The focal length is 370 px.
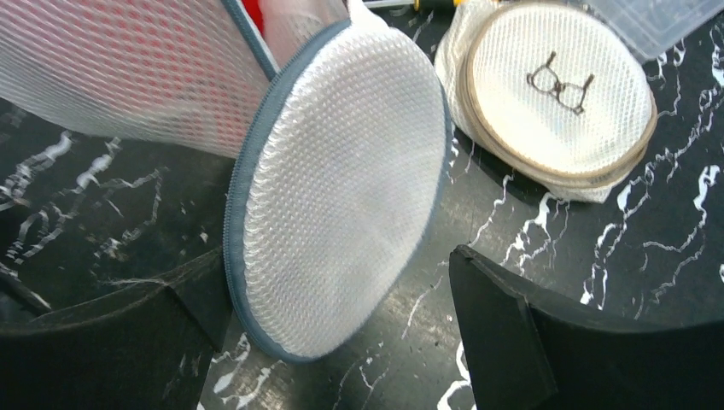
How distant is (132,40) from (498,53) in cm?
28.7

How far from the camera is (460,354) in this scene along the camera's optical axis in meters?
0.262

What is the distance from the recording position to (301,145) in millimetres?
114

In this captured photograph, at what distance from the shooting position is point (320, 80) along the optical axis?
0.110 metres

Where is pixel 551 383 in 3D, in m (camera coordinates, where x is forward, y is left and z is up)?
(0.071, -0.037, -0.034)

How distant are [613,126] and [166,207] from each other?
1.191 ft

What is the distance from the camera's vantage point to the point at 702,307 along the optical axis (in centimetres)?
29.3

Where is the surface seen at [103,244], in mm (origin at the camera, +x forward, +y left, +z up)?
(257, 182, -25)

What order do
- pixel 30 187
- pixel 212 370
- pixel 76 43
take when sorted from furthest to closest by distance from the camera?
pixel 30 187, pixel 212 370, pixel 76 43

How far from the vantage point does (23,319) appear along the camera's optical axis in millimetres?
240

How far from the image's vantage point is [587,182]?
28.7cm

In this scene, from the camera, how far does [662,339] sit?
0.045m

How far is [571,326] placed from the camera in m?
0.065

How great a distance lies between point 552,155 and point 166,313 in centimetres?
29.3

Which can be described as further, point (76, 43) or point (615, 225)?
point (615, 225)

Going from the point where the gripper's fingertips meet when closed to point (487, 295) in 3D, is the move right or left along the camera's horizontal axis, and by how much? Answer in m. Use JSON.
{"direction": "right", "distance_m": 0.043}

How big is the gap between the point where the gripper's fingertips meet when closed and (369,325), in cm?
12.9

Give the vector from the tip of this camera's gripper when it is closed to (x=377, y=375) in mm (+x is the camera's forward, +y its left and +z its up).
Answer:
(103, -18, -96)

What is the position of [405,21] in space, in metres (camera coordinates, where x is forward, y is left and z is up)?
(0.345, -0.040, 0.175)

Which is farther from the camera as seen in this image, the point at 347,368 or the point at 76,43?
the point at 347,368

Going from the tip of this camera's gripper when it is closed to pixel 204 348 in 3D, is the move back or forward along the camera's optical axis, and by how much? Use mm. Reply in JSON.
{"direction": "back", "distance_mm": 36}

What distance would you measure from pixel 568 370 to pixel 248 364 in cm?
22.5

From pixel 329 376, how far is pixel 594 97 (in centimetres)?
30.9

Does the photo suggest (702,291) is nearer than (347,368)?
No

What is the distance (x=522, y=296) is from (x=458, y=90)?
25.3 centimetres

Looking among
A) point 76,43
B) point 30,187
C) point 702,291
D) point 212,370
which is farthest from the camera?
point 702,291

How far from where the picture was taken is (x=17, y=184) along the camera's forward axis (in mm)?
263
